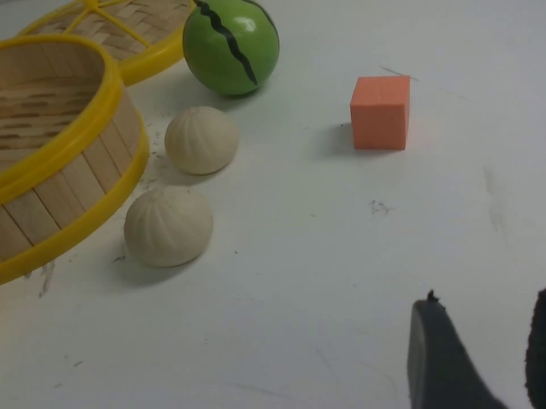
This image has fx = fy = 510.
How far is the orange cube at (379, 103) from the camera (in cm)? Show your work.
True size ≈ 4.7 cm
Edges: (379, 148), (380, 76)
Size in pixels = √((380 − 379)² + (148 − 76)²) = 72 px
Depth = focal length × true size / size in pixels = 510 × 4.7 / 72 = 33.3 cm
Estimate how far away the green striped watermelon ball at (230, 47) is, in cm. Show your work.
True size ≈ 7.3 cm
Edges: (183, 47), (278, 47)
Size in pixels = 278 − 183 = 95 px
Depth = focal length × true size / size in pixels = 510 × 7.3 / 95 = 39.2 cm
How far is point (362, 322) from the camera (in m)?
0.25
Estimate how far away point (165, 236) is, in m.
0.28
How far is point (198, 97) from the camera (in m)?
0.44
